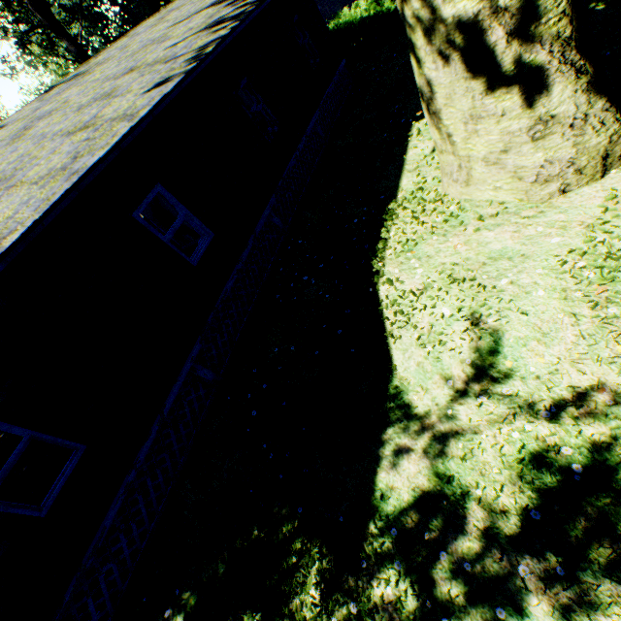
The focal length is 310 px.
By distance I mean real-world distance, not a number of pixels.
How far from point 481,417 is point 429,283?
6.67 ft

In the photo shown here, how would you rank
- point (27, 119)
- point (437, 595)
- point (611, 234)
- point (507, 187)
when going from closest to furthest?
point (437, 595)
point (611, 234)
point (507, 187)
point (27, 119)

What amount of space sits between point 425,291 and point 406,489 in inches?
107

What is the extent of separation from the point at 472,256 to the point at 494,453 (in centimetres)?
271

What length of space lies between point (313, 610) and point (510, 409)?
331 cm

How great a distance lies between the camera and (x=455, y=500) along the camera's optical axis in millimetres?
3512

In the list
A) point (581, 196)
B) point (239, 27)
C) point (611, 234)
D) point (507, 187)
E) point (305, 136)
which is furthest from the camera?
point (305, 136)

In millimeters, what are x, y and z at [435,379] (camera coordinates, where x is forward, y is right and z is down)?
(4352, 1747, 972)

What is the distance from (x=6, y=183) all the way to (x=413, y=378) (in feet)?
24.3

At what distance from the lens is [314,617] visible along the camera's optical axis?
11.9ft

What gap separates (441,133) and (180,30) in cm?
870

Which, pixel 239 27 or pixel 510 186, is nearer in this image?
pixel 510 186

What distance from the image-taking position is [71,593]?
478cm

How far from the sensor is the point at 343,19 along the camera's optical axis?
1623cm

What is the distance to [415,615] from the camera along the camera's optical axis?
316 centimetres

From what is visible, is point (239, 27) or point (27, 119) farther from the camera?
point (27, 119)

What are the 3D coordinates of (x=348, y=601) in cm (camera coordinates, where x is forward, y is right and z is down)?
(356, 44, 333)

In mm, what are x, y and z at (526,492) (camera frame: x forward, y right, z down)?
(3203, 2227, 1877)

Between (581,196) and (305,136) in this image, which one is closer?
(581,196)

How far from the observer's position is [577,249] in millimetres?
3805

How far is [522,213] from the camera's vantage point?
4.57 m

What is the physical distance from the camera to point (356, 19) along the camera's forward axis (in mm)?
16578

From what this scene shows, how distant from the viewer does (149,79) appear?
6.60m
